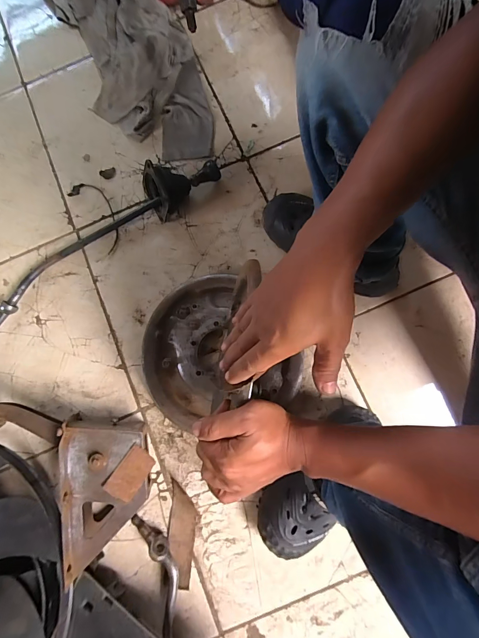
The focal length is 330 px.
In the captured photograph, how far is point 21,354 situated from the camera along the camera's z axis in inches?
25.70

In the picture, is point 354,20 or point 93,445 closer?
point 354,20

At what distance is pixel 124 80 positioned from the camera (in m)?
0.638

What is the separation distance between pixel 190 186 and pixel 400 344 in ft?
1.692

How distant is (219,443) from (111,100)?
2.412ft

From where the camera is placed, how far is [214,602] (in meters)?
0.638

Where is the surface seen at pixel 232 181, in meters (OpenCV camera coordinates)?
(-0.017, -0.298, 0.668)

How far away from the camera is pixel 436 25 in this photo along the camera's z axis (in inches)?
10.01

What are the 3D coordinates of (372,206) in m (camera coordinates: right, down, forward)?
(0.094, -0.082, 0.230)

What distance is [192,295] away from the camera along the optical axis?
62.9 centimetres

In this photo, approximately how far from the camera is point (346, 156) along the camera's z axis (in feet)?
1.060

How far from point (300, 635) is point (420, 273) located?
2.194 feet

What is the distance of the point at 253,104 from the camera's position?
2.201 ft

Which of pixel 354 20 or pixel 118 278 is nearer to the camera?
pixel 354 20

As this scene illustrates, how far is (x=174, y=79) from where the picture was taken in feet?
2.159

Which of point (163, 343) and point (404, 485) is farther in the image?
point (163, 343)

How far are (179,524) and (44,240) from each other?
61.7cm

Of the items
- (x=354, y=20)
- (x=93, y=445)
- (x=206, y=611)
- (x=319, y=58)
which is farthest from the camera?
(x=206, y=611)

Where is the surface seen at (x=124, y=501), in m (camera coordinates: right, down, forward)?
(-0.196, 0.301, 0.586)

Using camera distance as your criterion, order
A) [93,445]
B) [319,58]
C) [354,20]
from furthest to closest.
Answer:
[93,445], [319,58], [354,20]

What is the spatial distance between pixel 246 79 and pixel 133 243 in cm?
44.5

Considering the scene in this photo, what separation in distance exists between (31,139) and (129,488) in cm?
74.1

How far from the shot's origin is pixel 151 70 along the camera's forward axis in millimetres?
632
